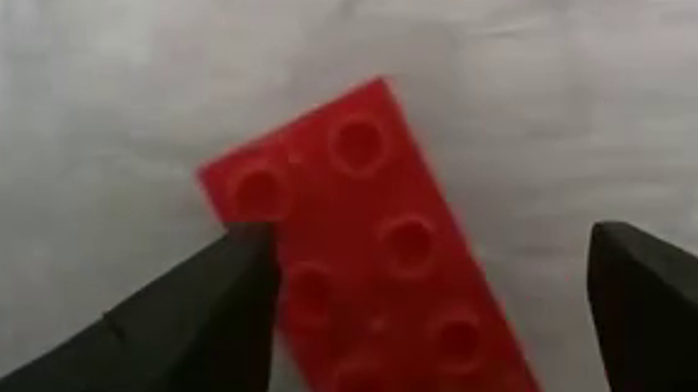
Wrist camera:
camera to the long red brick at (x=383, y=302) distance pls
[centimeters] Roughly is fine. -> 12 cm
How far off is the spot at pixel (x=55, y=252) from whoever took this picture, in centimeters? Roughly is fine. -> 14 cm
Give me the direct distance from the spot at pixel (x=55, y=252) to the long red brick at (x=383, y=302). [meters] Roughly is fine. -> 0.06 m
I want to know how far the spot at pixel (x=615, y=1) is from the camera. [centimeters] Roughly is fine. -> 14 cm
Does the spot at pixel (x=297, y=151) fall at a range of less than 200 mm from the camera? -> Yes
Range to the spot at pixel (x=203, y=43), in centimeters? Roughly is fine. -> 14 cm
